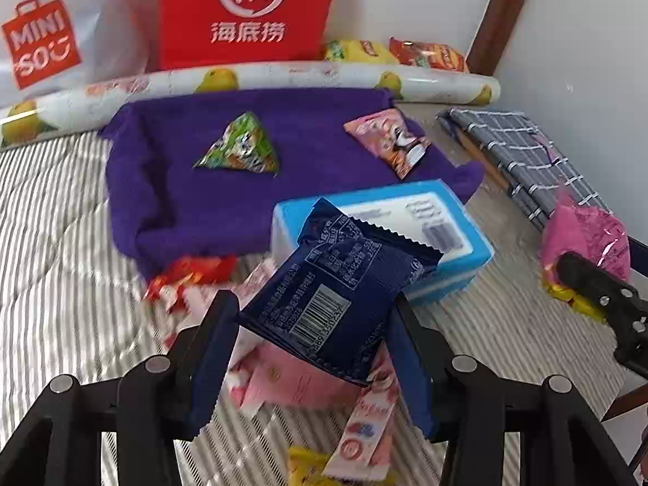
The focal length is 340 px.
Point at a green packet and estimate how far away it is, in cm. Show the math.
Position in the image: (240, 152)
Edges: (236, 170), (241, 114)
Apparent size = sqrt((241 - 236)^2 + (170 - 114)^2) = 56 px
Real size ≈ 5.3 cm
Depth = focal length * real size / apparent size = 340 * 5.3 / 56 = 32.2 cm
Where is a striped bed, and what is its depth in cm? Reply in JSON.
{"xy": [27, 270], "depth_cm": 21.2}
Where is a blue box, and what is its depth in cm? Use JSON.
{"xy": [448, 215], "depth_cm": 25.7}
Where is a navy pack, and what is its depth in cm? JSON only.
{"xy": [336, 297], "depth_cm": 10.4}
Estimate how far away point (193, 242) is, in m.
0.227
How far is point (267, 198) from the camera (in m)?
0.310
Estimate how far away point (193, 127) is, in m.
0.362
